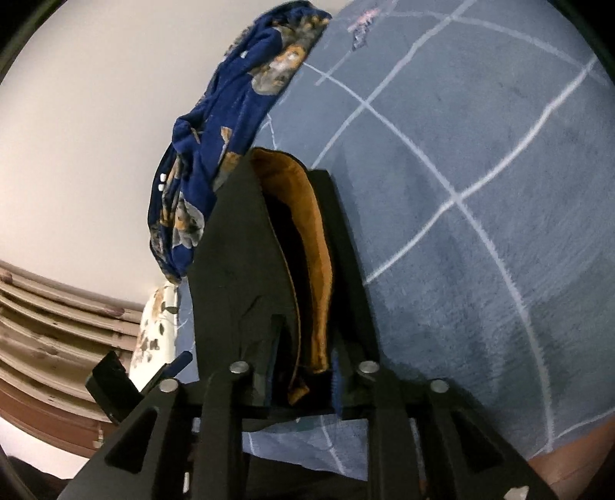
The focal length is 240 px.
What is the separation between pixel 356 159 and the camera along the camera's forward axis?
5.93 inches

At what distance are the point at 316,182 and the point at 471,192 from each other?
99 millimetres

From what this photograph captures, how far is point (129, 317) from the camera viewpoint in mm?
1039

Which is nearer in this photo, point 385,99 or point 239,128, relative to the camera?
point 385,99

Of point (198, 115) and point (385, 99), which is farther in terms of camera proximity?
point (198, 115)

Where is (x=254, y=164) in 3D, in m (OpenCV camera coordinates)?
(-0.034, -0.064, 0.145)

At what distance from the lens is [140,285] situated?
3.287ft

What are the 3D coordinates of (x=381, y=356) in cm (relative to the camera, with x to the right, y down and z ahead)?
(3.8, 4.7, 10.4)

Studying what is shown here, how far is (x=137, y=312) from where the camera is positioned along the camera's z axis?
1091 mm

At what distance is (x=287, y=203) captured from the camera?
0.503 ft

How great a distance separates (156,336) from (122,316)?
465 mm

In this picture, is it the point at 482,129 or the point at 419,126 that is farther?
the point at 419,126

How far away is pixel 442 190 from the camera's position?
0.094m

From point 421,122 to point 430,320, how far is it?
0.108 m

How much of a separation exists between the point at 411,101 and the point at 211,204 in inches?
17.96

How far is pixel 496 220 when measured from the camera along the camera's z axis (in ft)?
0.231

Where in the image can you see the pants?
(238, 261)

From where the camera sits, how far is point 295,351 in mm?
100
